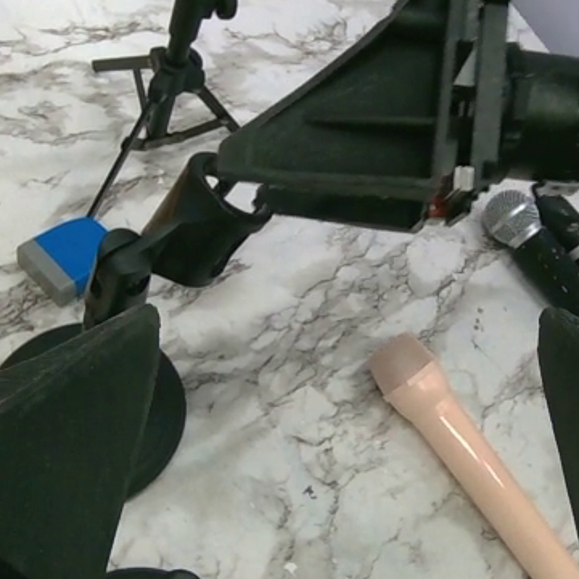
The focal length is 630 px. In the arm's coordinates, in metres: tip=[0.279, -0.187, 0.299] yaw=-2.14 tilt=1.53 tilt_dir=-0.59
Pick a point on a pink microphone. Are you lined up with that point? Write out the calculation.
Pink microphone: pixel (409, 375)
Going straight down, the gripper lands at: (158, 554)
Error right in the picture ≈ 0.140 m
Error up in the picture ≈ 0.118 m
Picture right, in the arm's axes = (cos(yaw), sin(yaw)) = (cos(-2.14), sin(-2.14)) = (-0.539, -0.842)
Picture up, in the arm's axes = (-sin(yaw), cos(yaw)) = (0.842, -0.539)
Move = error right · picture right + error up · picture up = 0.140 · (-0.539, -0.842) + 0.118 · (0.842, -0.539) = (0.024, -0.181) m
Target = tip + move = (0.279, -0.187) + (0.024, -0.181) = (0.303, -0.368) m
Distance to move = √(0.024² + (-0.181)²) = 0.183 m
Lined up (within 0.02 m)? 0.183 ≥ 0.02, so no
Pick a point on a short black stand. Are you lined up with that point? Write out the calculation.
Short black stand: pixel (176, 65)
Going straight down, the gripper lands at: (158, 554)
Error right in the picture ≈ -0.062 m (measured in the arm's xy plane; from this camera angle, the point appears right of the landing spot)
Error up in the picture ≈ 0.279 m
Picture right, in the arm's axes = (cos(yaw), sin(yaw)) = (cos(-2.14), sin(-2.14)) = (-0.539, -0.842)
Picture up, in the arm's axes = (-sin(yaw), cos(yaw)) = (0.842, -0.539)
Move = error right · picture right + error up · picture up = -0.062 · (-0.539, -0.842) + 0.279 · (0.842, -0.539) = (0.268, -0.098) m
Target = tip + move = (0.279, -0.187) + (0.268, -0.098) = (0.547, -0.285) m
Distance to move = √(0.268² + (-0.098)²) = 0.285 m
Lined up (within 0.02 m)? 0.285 ≥ 0.02, so no
